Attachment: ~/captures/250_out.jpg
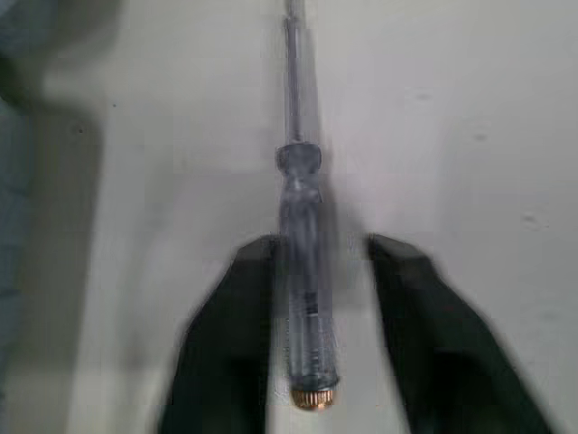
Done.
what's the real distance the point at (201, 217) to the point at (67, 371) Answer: Straight line: 2.2 in.
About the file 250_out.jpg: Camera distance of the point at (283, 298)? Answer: 3.9 in from the camera.
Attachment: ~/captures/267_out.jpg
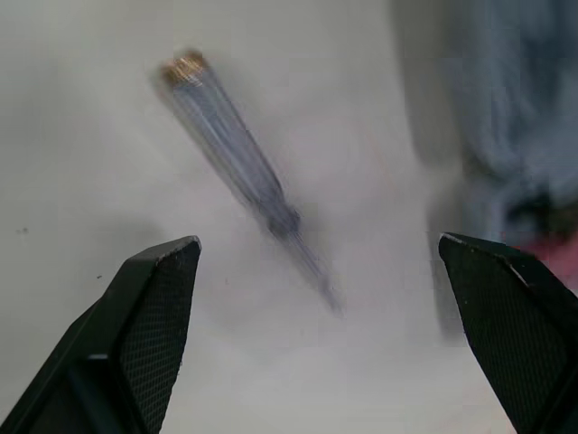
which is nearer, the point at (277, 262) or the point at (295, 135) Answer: The point at (295, 135), I think.
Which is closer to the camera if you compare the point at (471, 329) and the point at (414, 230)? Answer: the point at (471, 329)
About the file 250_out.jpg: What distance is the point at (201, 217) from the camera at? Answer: Approximately 4.0 in.
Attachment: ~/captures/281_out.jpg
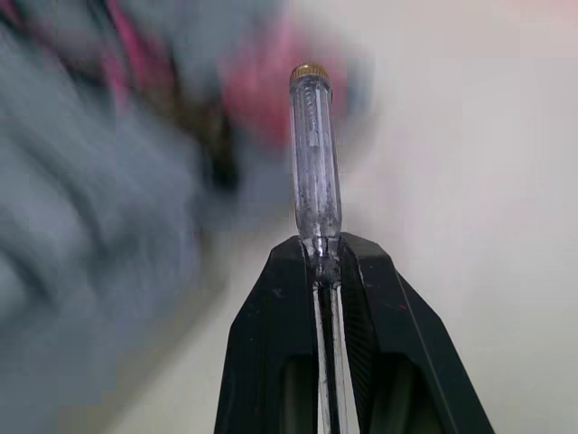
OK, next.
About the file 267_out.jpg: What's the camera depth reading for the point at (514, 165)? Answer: 5.2 in.
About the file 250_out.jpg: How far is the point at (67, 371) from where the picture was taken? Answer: Approximately 3.8 in.
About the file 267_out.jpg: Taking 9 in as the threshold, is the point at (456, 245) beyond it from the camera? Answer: Nope
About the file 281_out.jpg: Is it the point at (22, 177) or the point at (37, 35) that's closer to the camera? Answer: The point at (22, 177), I think.
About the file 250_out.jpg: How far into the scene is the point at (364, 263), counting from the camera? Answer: Looks like 4.0 in.
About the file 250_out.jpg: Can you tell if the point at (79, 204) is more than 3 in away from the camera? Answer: Yep
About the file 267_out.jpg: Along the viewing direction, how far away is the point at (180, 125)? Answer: About 4.1 in.
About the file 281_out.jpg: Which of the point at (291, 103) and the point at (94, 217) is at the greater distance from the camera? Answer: The point at (94, 217) is the more distant one.
